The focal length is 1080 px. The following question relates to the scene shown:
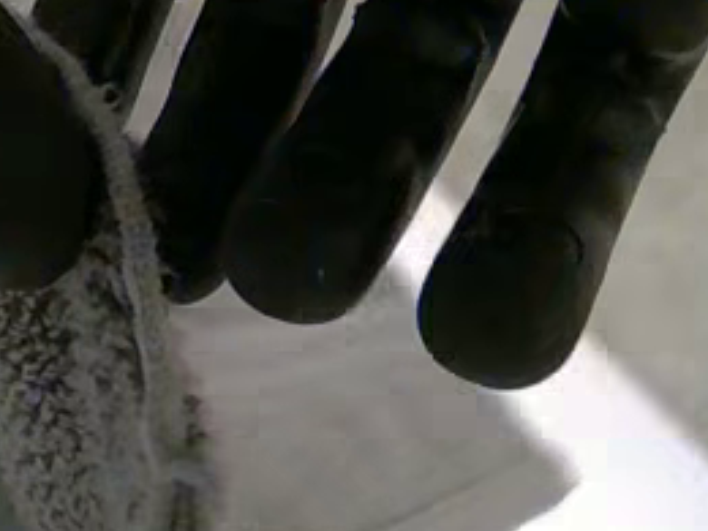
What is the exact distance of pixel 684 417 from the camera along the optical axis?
2.124 ft

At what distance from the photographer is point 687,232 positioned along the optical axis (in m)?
0.634

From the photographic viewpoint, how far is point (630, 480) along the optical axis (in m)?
0.533

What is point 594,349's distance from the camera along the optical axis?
64.4cm
